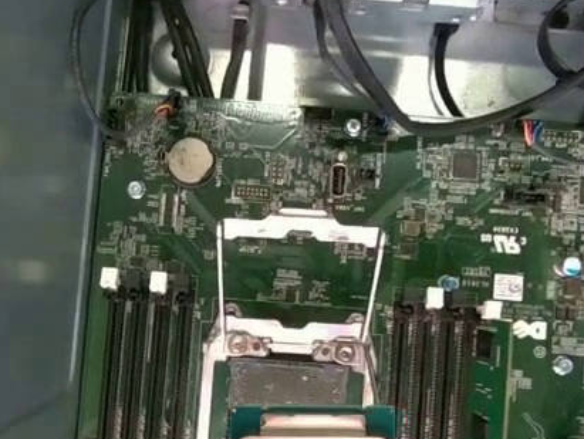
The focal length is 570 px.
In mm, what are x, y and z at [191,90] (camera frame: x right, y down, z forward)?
(-47, -60, 267)

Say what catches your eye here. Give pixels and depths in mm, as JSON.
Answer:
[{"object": "cpu cover", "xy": [269, 229], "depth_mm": 246}]

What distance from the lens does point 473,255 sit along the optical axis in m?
0.25

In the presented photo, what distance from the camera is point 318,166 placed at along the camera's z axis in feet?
0.84

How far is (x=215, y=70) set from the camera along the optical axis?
0.905ft

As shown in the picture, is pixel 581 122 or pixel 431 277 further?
pixel 581 122

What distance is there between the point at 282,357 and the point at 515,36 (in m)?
0.19

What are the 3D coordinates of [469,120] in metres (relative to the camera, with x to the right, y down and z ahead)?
(0.078, -0.043, 0.251)

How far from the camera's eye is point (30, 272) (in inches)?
7.57

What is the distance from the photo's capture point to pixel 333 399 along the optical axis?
0.24m

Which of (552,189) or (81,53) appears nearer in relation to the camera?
(81,53)

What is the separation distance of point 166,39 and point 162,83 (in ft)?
0.07

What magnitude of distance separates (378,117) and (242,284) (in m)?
0.09

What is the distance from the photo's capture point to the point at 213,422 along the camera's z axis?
0.783 feet

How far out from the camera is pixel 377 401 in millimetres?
242

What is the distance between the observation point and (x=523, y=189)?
256mm

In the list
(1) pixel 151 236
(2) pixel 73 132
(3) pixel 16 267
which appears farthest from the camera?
(1) pixel 151 236

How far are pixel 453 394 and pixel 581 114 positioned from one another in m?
0.15
